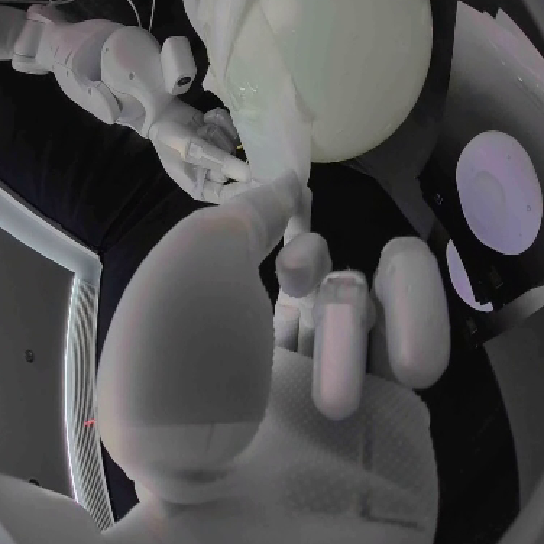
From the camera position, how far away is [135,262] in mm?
1266

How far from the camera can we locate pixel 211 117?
24.5cm

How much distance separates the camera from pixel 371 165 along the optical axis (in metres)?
0.251

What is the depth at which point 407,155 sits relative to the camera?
0.622 feet

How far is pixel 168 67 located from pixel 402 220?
372 millimetres

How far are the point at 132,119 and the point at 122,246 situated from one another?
1535 mm

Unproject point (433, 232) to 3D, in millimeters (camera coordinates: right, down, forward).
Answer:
(216, -39, 210)

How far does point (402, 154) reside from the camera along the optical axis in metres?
0.195

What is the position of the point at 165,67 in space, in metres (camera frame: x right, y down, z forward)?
(-0.136, -0.214, 0.177)

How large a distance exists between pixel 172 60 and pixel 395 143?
29.5 centimetres

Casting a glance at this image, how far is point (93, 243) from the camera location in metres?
1.223

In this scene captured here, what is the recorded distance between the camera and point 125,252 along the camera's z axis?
132.1 centimetres

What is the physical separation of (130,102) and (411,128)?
35.9cm

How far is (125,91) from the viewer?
169 millimetres

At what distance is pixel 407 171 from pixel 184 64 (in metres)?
0.306

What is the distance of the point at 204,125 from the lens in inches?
9.79

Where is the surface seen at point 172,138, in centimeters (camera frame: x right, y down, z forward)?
(-13.4, -14.6, 22.2)

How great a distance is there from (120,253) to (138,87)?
159.2 cm
